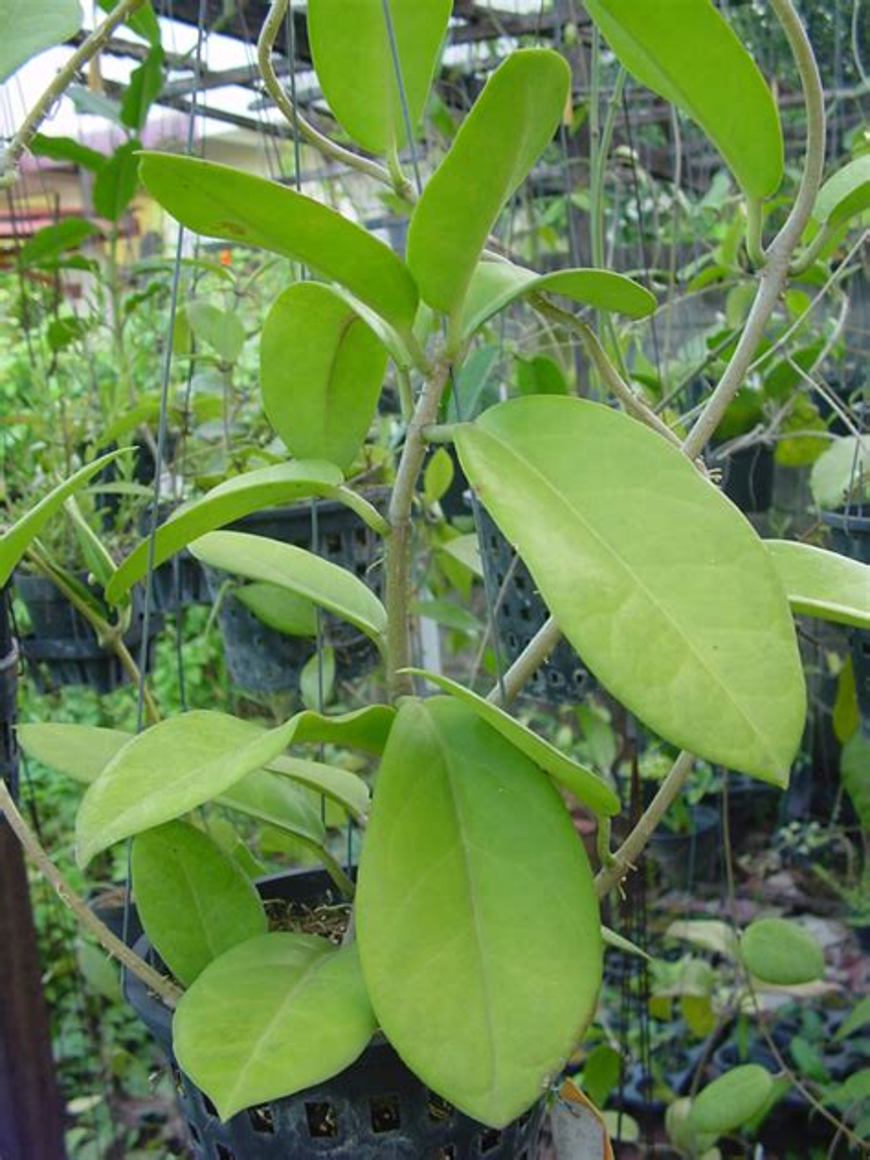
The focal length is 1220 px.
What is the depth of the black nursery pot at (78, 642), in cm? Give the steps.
Opposite edges: (13, 586), (156, 634)
True span ≈ 13.6 cm
Span in the image = √((156 − 13)² + (634 − 586)²) = 151 px
Depth = focal length × true span / span in the image = 1220 × 13.6 / 151 = 109.9 cm
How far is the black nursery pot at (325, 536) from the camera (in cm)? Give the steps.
Opposite edges: (297, 504), (297, 697)
True span ≈ 17.3 cm
Span in the image = 697 − 504 = 193 px
Depth = focal length × true span / span in the image = 1220 × 17.3 / 193 = 109.4 cm
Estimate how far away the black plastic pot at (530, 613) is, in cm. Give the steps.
Opposite edges: (473, 499), (589, 693)
True span ≈ 19.9 cm
Span in the image = √((589 − 473)² + (693 − 499)²) = 226 px
Depth = focal length × true span / span in the image = 1220 × 19.9 / 226 = 107.4 cm
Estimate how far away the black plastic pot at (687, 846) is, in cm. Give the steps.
Opposite edges: (693, 808), (693, 889)
True span ≈ 14.1 cm
Span in the image = 889 − 808 = 81 px
Depth = focal length × true span / span in the image = 1220 × 14.1 / 81 = 212.4 cm
